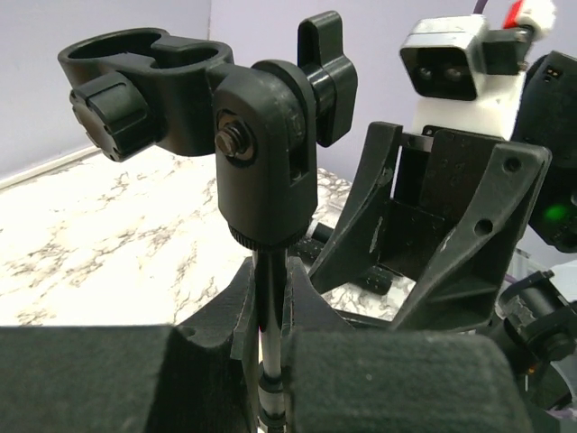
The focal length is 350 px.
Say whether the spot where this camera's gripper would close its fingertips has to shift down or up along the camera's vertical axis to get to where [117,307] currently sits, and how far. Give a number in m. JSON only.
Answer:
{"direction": "down", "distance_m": 0.089}

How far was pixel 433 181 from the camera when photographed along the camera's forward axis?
0.701 ft

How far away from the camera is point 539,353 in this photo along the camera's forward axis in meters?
0.421

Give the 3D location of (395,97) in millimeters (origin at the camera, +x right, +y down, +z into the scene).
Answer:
(203, -241, 689)

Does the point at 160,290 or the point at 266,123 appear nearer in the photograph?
the point at 266,123

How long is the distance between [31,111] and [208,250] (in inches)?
14.34

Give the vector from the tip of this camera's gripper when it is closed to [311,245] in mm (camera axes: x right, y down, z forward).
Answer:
(38, 20, 404)

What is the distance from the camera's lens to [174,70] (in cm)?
7.0

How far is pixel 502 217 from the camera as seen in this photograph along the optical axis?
0.168m

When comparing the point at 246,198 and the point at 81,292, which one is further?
the point at 81,292

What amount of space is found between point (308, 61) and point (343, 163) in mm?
736

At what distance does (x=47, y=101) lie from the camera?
0.575 meters

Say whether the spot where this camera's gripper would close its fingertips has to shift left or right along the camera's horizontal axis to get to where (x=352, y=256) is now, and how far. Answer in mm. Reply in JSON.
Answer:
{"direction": "right", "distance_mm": 45}

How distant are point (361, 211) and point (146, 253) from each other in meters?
0.395

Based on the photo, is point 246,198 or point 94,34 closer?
point 246,198

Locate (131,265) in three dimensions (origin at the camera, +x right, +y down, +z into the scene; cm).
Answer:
(-22.4, 6.3, 49.1)

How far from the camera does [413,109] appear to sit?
0.683m

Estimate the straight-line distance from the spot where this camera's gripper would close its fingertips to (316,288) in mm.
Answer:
69

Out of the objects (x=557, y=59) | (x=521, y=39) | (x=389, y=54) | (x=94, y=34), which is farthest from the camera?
(x=389, y=54)

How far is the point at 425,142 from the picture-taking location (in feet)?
0.719

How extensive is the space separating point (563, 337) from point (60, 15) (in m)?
0.808

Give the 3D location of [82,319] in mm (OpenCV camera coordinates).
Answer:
(-249, 118, 417)

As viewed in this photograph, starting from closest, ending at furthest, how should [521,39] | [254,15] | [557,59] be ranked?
1. [521,39]
2. [557,59]
3. [254,15]

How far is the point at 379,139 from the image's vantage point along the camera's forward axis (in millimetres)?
224

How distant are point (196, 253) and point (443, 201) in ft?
1.329

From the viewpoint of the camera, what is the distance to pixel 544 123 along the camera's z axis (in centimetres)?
22.6

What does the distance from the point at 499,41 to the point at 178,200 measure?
1.763ft
